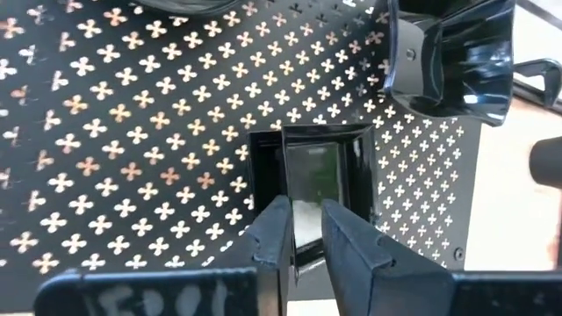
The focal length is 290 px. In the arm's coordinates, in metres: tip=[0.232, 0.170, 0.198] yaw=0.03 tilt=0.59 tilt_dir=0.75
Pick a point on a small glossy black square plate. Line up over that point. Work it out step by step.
Small glossy black square plate: pixel (309, 190)
Spot straight below the gripper: (270, 200)
Error right in the picture ≈ 0.021 m
Error up in the picture ≈ 0.005 m
Picture right, in the arm's axes = (cos(yaw), sin(yaw)) = (cos(0.03), sin(0.03)) = (1.000, 0.030)
Picture up, in the arm's axes = (-sin(yaw), cos(yaw)) = (-0.030, 1.000)
Move = error right × picture right + error up × picture up = 0.021 × (1.000, 0.030) + 0.005 × (-0.030, 1.000) = (0.021, 0.006) m
New position = tip + move = (0.232, 0.170) + (0.021, 0.006) = (0.253, 0.176) m
Length of the move = √(0.021² + 0.006²) = 0.022 m
Lined up to begin with (within 0.02 m)? 0.022 ≥ 0.02, so no
